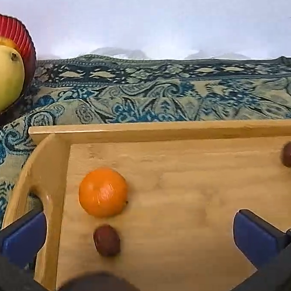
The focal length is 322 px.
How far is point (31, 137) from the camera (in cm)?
31.9
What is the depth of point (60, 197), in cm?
27.2
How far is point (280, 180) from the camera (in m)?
0.293
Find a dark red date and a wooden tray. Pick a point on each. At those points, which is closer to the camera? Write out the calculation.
Dark red date: pixel (106, 240), depth ≈ 22.7 cm
Wooden tray: pixel (186, 126), depth ≈ 32.9 cm
Depths: 22.7 < 32.9
Closer to the camera: dark red date
